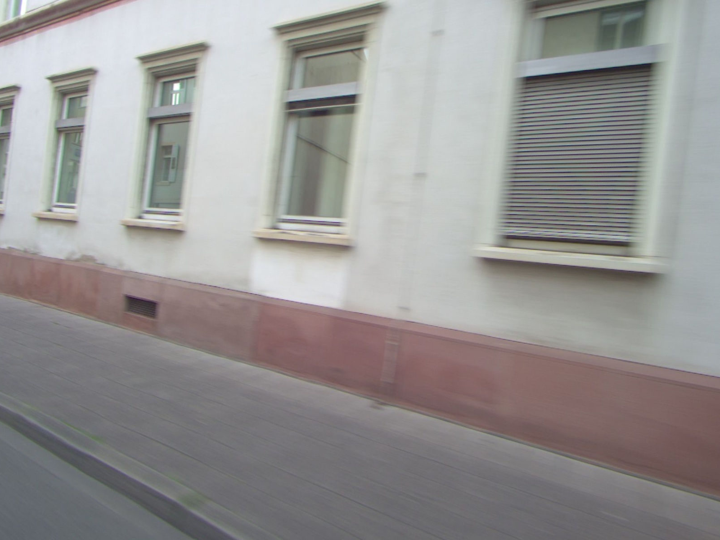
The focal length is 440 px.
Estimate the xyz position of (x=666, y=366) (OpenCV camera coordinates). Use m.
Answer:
(2.51, 0.76, 3.66)

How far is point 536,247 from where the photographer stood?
439 centimetres

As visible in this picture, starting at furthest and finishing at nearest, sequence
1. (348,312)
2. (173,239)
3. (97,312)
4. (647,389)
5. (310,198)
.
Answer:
(310,198)
(97,312)
(173,239)
(348,312)
(647,389)

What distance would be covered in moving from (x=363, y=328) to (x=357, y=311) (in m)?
0.24

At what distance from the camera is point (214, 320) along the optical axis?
6.13m

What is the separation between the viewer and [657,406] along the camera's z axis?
3.59 meters

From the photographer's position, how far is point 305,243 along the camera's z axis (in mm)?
5534

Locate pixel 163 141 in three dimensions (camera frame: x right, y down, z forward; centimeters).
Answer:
(-347, -218, 785)

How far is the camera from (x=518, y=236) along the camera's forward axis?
4402mm

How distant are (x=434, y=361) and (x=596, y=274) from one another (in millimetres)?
1682

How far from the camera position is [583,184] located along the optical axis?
163 inches

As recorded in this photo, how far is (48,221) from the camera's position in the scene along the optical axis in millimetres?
8666

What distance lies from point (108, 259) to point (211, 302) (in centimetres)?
274

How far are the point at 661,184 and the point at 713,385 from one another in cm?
160

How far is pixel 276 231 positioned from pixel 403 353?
2277 millimetres

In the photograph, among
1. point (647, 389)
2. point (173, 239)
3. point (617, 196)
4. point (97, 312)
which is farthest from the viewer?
point (97, 312)

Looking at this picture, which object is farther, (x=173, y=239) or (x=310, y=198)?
(x=310, y=198)

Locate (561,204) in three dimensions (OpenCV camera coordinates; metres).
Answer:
(1.90, -0.59, 4.24)

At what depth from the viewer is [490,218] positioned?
4452 millimetres

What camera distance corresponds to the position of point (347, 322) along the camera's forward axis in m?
5.08

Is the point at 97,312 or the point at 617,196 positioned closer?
the point at 617,196

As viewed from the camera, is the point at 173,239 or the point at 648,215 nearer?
the point at 648,215

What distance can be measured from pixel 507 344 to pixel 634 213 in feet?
5.09
